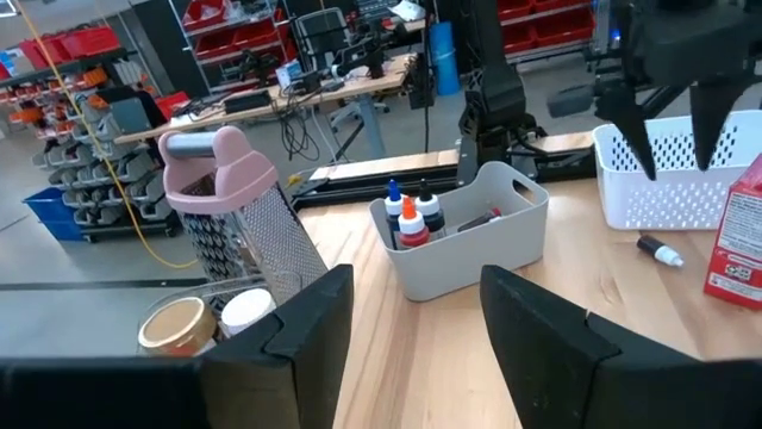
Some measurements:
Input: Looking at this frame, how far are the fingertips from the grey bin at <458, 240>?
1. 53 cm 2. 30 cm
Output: 2
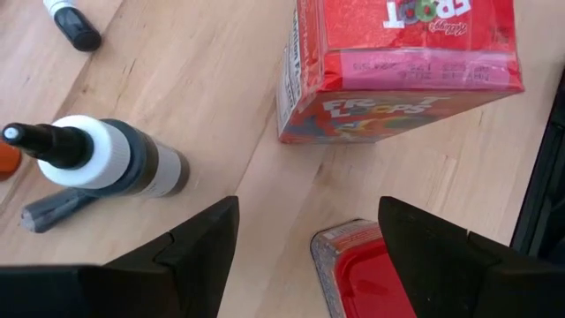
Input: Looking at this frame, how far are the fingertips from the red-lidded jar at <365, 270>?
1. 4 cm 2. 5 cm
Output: 1
